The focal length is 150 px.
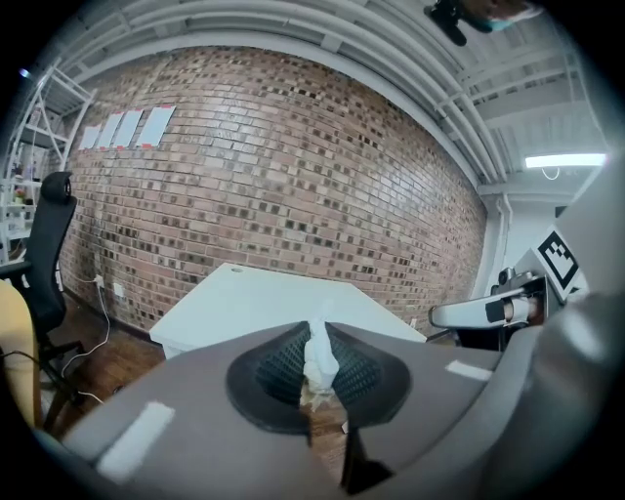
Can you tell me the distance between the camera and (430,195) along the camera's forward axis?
3.706ft

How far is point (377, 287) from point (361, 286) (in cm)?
15.2

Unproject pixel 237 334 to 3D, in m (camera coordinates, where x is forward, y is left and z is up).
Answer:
(0.290, 0.175, -0.196)

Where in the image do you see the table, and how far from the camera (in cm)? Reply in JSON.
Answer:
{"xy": [278, 306], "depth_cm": 47.5}

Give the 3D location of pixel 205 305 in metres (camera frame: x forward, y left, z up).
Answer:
(0.347, 0.305, -0.158)

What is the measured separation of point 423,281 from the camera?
124.4 cm

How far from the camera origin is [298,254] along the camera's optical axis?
33.69 inches

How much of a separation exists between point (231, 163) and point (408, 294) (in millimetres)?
1681

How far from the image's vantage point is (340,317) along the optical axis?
49.1 centimetres

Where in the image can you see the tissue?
(320,354)

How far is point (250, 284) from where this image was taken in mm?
574

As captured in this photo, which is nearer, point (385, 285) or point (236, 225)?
point (236, 225)

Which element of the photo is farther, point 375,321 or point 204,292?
point 375,321

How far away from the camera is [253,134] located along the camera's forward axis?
0.677 m

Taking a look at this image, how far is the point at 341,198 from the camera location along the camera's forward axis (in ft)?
2.892

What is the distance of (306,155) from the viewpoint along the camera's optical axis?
2.564ft

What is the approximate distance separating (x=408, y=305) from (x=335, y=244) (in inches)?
39.83

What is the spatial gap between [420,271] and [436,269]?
0.302 meters

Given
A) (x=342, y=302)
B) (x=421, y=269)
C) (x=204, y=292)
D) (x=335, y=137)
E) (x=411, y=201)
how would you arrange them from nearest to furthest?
1. (x=204, y=292)
2. (x=342, y=302)
3. (x=335, y=137)
4. (x=411, y=201)
5. (x=421, y=269)
